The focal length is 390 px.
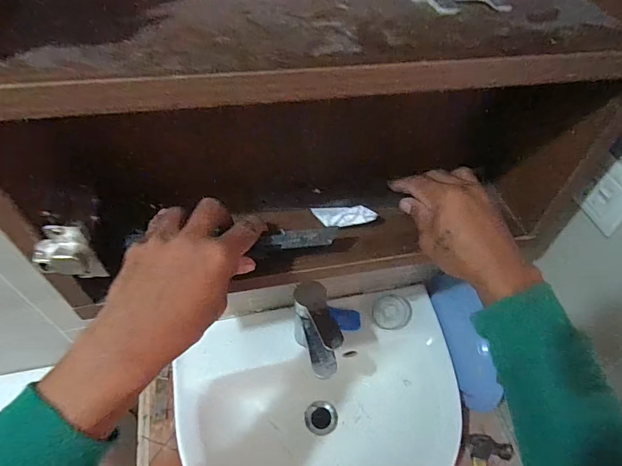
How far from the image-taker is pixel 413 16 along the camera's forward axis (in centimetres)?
29.6

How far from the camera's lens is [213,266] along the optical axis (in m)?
0.29

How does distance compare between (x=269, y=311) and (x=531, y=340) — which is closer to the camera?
(x=531, y=340)

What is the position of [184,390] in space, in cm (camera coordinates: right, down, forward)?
(-20.1, 25.4, 61.5)

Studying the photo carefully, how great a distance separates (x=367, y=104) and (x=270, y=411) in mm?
554

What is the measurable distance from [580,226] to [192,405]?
0.61 metres

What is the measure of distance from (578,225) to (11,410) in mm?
575

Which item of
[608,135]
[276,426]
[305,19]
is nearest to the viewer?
[305,19]

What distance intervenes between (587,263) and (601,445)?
26.4 centimetres

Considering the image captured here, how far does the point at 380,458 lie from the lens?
2.014 feet

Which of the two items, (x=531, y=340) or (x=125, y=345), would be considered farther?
(x=531, y=340)

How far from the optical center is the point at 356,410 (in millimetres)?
707

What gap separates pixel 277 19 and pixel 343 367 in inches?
24.57

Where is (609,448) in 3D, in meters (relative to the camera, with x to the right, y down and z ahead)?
(0.210, 0.152, 0.249)

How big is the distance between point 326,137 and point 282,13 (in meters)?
0.18

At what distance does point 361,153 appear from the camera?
0.47 m

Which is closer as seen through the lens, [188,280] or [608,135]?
[188,280]

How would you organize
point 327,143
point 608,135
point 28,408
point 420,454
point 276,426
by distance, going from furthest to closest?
point 276,426
point 420,454
point 327,143
point 608,135
point 28,408

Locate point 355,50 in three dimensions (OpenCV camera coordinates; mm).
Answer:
(30, -116, 259)

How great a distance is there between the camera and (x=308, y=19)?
0.942 feet

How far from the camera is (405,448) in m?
0.61

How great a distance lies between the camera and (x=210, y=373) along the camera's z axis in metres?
0.65

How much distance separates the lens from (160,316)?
0.27 metres
